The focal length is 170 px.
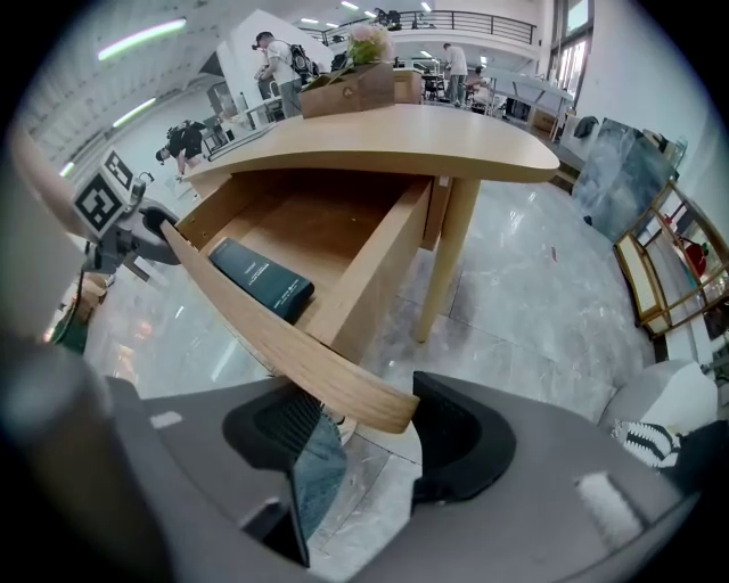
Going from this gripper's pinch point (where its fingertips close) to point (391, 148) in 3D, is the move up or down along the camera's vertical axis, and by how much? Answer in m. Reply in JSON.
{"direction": "up", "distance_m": 0.147}

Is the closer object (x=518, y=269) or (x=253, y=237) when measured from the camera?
(x=253, y=237)

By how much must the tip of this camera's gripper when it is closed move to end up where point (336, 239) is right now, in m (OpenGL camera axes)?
(-0.024, 0.100, -0.059)

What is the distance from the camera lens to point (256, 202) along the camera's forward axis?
11.19 inches

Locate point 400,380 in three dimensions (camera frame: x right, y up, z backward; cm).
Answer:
(8.4, -24.3, -41.0)

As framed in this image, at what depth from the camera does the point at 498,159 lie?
0.085 m

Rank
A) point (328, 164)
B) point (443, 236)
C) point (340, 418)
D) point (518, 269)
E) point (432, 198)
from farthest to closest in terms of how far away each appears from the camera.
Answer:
point (518, 269), point (340, 418), point (443, 236), point (432, 198), point (328, 164)

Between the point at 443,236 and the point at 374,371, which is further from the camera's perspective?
the point at 374,371

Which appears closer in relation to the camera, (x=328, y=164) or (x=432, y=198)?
(x=328, y=164)

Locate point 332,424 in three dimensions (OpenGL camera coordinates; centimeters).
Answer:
(-8.9, -33.9, -35.5)

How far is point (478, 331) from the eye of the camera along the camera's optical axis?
0.448 metres

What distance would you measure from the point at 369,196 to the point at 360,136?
87 mm

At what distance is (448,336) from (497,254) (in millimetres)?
414

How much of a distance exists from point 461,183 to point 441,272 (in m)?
0.143

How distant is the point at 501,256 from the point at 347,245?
0.691 metres

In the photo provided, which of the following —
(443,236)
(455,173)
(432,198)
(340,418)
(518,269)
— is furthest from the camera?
(518,269)

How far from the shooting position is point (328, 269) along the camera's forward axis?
6.98 inches

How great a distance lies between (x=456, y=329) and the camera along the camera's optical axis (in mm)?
462

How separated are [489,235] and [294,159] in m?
0.793

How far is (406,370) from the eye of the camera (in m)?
0.422

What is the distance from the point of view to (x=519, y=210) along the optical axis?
2.390 ft

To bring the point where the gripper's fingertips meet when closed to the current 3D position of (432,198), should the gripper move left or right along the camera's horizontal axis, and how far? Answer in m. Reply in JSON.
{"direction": "right", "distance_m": 0.072}

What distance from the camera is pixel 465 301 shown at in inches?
19.81

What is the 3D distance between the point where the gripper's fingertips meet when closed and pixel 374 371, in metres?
0.366

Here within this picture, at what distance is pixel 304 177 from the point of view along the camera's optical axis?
11.91 inches

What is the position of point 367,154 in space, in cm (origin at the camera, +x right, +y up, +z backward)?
(0.0, 9.2, -10.1)

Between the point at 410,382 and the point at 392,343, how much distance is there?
0.114m
